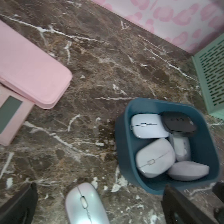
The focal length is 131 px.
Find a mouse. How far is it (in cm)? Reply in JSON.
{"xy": [87, 210], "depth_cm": 20.1}
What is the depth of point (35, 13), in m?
0.32
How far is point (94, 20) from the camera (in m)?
0.40
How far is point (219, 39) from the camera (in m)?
0.48
